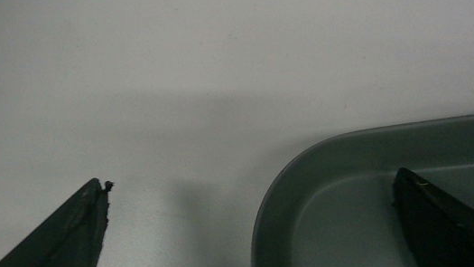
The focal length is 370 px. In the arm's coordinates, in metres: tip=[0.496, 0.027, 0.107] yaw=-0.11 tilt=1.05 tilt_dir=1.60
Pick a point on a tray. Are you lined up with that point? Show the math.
Tray: pixel (342, 214)
Where the gripper would land, going straight down: (255, 202)
Offset right in the picture ≈ 0.026 m
Offset up in the picture ≈ -0.007 m
Picture right, in the arm's axes = (cos(yaw), sin(yaw)) = (cos(-0.11), sin(-0.11)) = (0.994, -0.110)
Picture up, in the arm's axes = (-sin(yaw), cos(yaw)) = (0.110, 0.994)
Move = offset right · picture right + offset up · picture up = 0.026 · (0.994, -0.110) + (-0.007) · (0.110, 0.994) = (0.025, -0.010) m
New position = tip + move = (0.496, 0.027) + (0.025, -0.010) = (0.521, 0.017) m
Length of the move = √(0.025² + (-0.010)²) = 0.027 m
Lined up (within 0.02 m)? 0.027 ≥ 0.02, so no
